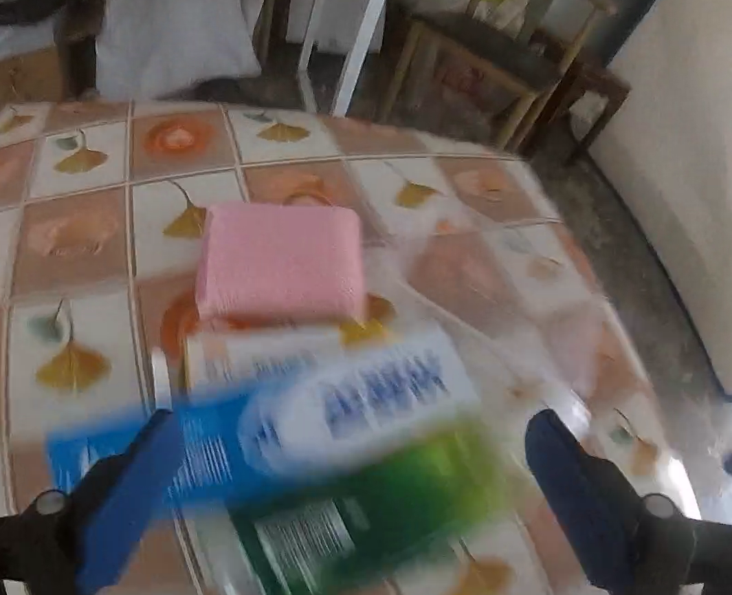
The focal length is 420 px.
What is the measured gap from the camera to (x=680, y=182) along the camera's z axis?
1248mm

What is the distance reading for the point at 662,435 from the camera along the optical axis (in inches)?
12.56

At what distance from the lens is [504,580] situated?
0.719ft

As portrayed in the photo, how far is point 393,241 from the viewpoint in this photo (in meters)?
0.345

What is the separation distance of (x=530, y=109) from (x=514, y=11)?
2.081 feet

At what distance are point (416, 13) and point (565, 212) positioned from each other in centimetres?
83.0

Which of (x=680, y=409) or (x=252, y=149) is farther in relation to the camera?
(x=680, y=409)

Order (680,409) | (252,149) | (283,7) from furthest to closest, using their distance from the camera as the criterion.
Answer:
(283,7) → (680,409) → (252,149)

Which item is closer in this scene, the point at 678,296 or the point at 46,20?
the point at 46,20

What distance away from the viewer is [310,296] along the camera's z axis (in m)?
0.269

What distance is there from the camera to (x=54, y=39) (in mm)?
643

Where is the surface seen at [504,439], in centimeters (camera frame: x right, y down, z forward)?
(9.7, 9.9, 27.4)

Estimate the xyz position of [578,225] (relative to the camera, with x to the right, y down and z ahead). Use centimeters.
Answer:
(74.7, -25.3, 133.9)

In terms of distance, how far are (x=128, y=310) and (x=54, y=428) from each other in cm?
9.3

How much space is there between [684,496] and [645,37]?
6.102ft

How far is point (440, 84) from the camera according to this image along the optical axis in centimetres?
138.1

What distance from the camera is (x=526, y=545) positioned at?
0.235m

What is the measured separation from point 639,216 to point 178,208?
172.9 cm

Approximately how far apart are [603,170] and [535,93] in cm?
92.3

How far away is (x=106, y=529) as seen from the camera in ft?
0.207

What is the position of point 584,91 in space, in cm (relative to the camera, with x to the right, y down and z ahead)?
(75.6, -70.5, 118.8)

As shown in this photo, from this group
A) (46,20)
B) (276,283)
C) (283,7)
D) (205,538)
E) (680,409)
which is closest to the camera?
(205,538)

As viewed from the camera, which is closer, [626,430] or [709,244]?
[626,430]
